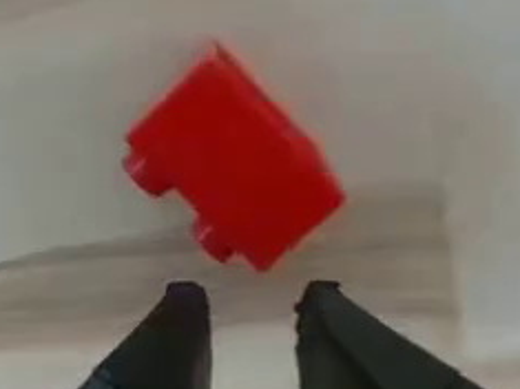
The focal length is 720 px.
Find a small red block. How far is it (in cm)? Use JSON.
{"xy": [235, 186], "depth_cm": 12.1}
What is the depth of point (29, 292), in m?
0.152
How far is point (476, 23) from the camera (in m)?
0.135
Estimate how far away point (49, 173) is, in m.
0.144
